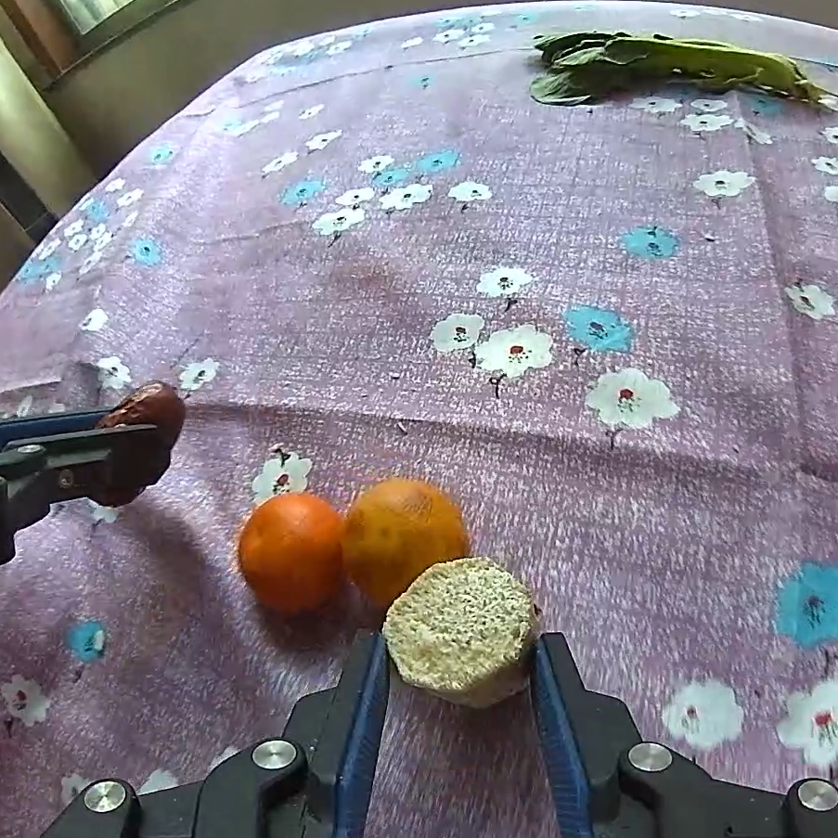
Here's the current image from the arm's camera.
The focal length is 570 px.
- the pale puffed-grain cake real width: 32 millimeters
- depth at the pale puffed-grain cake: 116 millimeters
